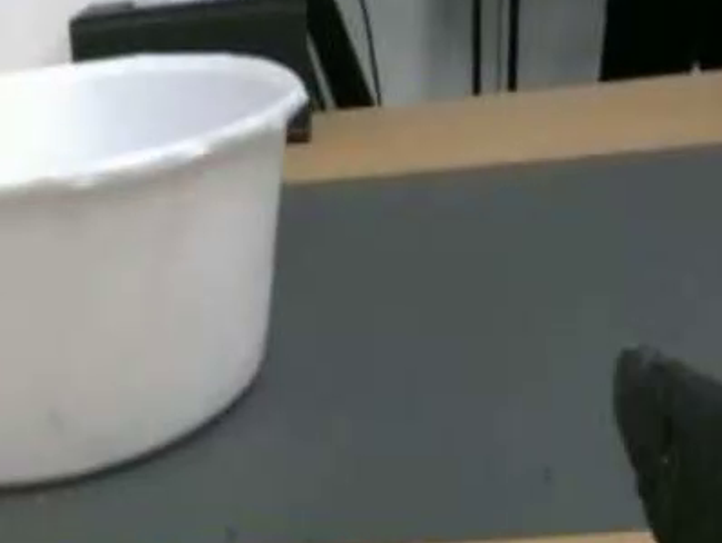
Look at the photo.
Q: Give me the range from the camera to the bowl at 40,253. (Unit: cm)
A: 28.2
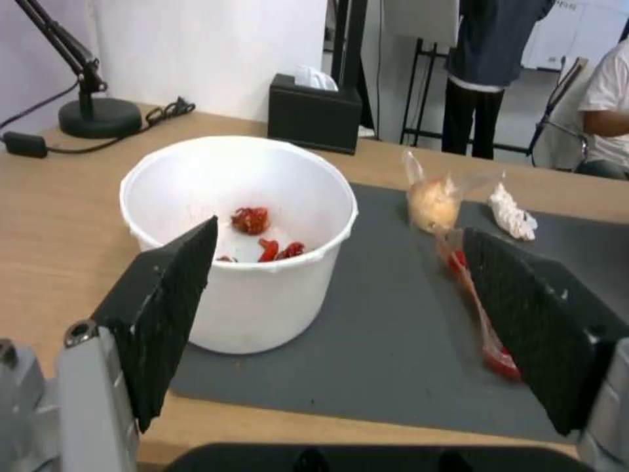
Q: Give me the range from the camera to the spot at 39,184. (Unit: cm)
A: 47.5
